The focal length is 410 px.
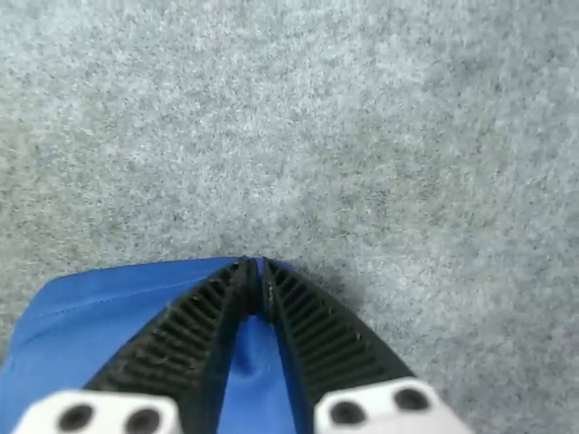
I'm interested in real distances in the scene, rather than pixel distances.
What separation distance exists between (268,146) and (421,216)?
61 mm

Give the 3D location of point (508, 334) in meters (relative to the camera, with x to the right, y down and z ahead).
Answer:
(0.085, 0.047, 0.156)

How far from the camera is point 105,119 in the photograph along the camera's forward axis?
153 mm

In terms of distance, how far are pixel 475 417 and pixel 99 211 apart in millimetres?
169

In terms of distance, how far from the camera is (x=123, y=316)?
0.14 m

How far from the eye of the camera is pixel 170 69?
147mm

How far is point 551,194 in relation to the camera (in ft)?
0.47

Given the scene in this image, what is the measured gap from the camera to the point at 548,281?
15.1 cm

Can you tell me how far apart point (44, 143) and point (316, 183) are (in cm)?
10.4

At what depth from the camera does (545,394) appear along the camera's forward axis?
160 mm

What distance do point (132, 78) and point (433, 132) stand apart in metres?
0.11

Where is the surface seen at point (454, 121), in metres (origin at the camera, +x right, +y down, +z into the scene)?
(0.059, -0.031, 0.142)

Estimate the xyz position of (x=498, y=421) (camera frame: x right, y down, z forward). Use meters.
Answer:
(0.085, 0.084, 0.164)

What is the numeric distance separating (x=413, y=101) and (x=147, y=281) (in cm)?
11.2

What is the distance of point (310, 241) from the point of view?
0.16 meters

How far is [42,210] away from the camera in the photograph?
0.533 ft

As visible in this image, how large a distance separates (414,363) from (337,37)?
125 mm

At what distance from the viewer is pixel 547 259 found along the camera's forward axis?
0.491 feet
